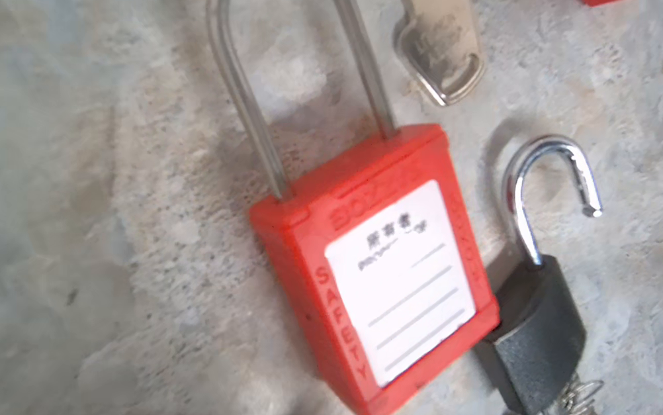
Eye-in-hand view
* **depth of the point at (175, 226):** 9 cm
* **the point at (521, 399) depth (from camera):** 12 cm
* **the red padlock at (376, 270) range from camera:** 9 cm
